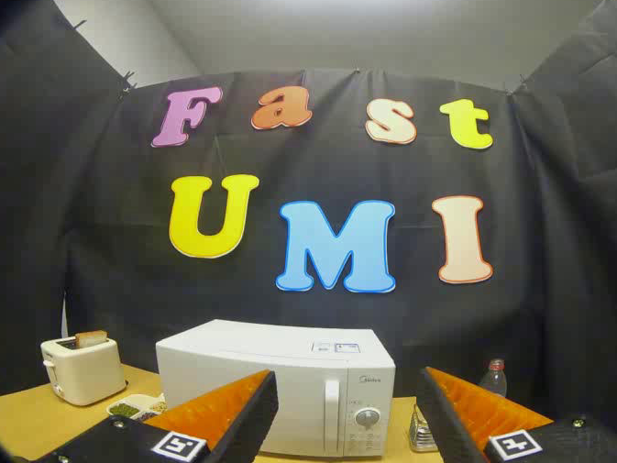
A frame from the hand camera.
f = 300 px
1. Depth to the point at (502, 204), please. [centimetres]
about 77.6 cm
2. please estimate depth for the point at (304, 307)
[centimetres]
about 82.0 cm
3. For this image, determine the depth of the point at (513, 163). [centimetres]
about 80.7 cm
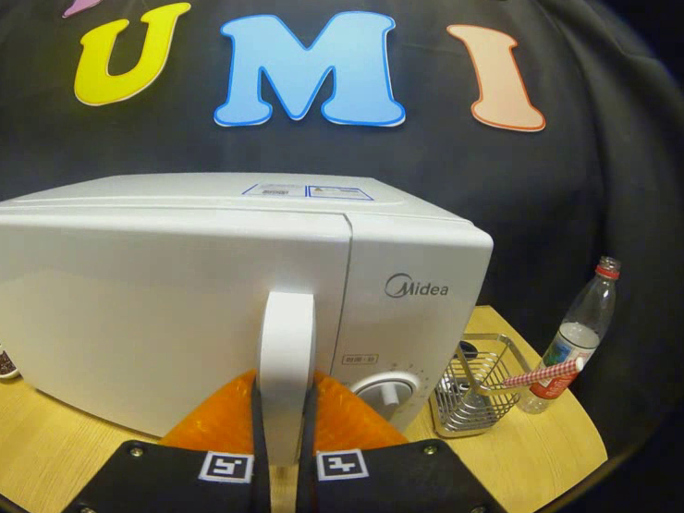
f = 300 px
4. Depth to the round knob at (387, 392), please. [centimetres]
about 14.2 cm
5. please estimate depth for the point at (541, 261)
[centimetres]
about 51.8 cm
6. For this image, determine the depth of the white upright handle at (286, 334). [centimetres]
about 10.9 cm
